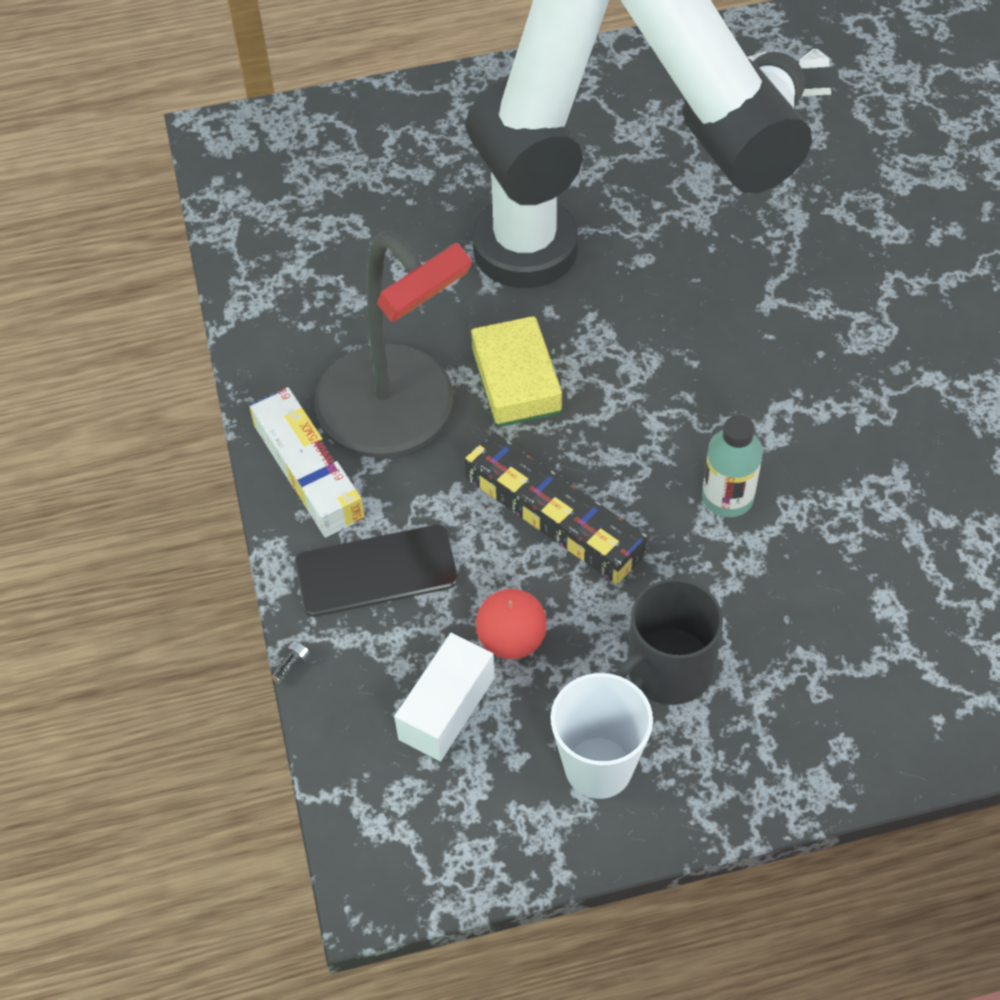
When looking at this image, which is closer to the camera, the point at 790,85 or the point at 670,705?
the point at 670,705

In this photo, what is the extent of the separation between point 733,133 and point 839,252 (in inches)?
12.99

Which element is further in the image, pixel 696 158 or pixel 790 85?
pixel 696 158

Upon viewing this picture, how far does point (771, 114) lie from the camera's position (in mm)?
1548

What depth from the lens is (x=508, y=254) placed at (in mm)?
1799

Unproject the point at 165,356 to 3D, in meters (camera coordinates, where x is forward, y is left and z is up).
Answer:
(2.851, 0.599, 0.257)

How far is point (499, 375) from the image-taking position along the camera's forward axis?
1.696m

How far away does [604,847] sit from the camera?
56.44 inches

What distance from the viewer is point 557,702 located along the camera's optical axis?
1405mm

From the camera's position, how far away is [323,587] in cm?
158.7

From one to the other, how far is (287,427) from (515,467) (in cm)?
24.4

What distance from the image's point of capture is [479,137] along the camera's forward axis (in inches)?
66.90

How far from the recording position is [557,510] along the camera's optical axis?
1.597 meters

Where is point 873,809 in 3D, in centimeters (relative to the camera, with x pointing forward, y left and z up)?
(144.8, -34.0, -28.1)

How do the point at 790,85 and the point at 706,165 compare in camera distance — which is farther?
the point at 706,165

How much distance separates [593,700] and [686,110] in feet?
2.001

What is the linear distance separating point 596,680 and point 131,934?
112.3cm
